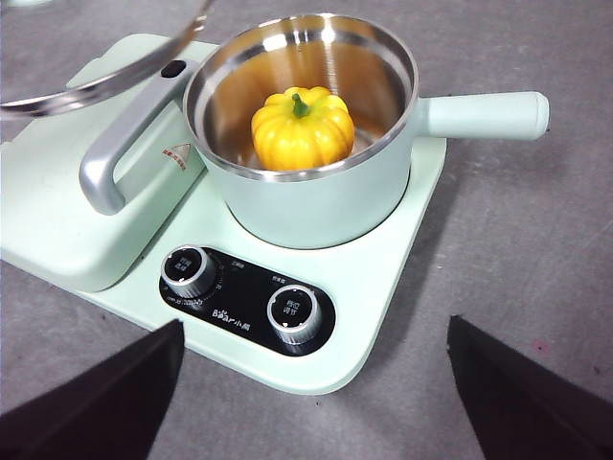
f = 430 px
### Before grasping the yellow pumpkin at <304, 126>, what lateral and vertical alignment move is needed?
Left by 8 millimeters, up by 28 millimeters

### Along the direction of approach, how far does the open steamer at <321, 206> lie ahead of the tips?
156 millimeters

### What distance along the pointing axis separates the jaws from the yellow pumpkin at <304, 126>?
215 millimeters

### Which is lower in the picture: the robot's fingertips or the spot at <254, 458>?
The spot at <254, 458>

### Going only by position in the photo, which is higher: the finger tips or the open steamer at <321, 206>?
The open steamer at <321, 206>

